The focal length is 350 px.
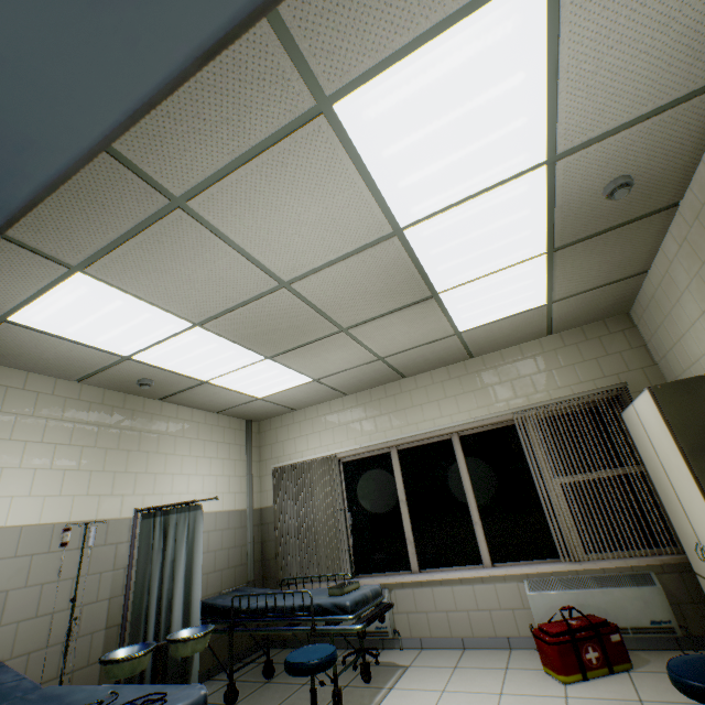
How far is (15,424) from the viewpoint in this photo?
337 centimetres

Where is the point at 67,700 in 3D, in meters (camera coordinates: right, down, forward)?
(-1.58, 1.93, 1.95)

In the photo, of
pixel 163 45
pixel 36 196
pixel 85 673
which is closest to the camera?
pixel 163 45

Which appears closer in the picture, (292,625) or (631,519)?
(292,625)

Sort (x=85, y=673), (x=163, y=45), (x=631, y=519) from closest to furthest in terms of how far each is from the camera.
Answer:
(x=163, y=45) < (x=85, y=673) < (x=631, y=519)

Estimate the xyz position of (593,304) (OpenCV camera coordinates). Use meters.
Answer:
(2.71, -0.54, 3.97)

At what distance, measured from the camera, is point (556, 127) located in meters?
1.95

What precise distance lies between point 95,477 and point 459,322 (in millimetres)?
4333

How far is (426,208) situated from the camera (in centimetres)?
235

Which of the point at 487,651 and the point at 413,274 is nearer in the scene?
the point at 413,274

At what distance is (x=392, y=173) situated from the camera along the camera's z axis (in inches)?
81.4

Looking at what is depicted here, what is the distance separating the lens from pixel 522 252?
293cm

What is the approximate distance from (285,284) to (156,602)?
335cm

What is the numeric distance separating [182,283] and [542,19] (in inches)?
102

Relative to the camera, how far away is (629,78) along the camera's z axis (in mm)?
1761

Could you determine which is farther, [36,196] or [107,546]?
[107,546]

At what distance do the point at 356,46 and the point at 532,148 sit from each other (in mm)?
1174

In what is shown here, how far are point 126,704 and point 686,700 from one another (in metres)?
3.69

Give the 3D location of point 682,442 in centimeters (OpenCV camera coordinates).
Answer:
(245, 67, 262)

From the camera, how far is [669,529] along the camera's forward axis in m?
3.43

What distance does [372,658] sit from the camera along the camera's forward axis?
4109mm

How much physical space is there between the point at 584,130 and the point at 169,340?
3591mm

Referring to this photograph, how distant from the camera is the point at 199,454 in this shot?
5.11 m
